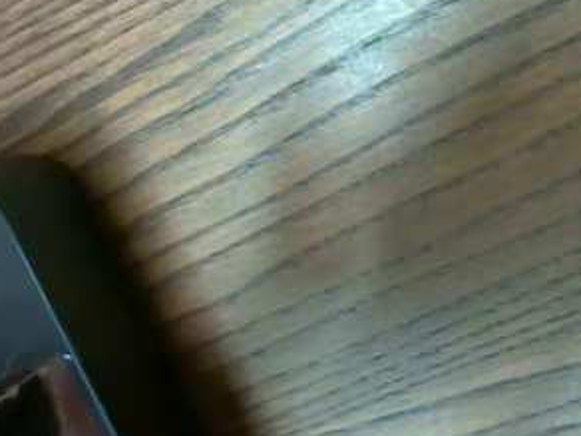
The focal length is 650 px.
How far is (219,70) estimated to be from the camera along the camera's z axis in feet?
0.558

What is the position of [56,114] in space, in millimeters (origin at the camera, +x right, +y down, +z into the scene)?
(-63, -29, 184)

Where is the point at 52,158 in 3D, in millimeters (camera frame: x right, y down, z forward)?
(-65, -17, 187)

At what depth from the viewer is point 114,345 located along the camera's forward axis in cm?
17.0

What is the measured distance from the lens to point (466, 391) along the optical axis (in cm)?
17.7

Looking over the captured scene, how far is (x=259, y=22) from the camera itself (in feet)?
0.539

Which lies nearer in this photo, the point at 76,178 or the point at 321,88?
the point at 321,88

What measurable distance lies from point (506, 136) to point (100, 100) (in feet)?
0.356

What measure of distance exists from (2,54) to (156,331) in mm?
88

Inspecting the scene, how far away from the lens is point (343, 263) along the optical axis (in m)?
0.176

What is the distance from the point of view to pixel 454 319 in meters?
0.173

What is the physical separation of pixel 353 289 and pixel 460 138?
5.0 cm

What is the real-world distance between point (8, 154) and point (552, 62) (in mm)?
150

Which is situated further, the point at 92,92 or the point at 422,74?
the point at 92,92

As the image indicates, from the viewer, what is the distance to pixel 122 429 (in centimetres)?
15.9

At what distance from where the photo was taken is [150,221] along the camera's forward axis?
0.610 ft

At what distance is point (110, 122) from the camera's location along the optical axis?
18.1 centimetres

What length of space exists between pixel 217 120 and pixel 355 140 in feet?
0.122

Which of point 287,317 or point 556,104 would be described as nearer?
point 556,104

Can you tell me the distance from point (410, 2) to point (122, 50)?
0.077 m

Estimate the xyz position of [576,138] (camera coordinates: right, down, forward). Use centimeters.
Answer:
(7.1, -2.0, 15.3)
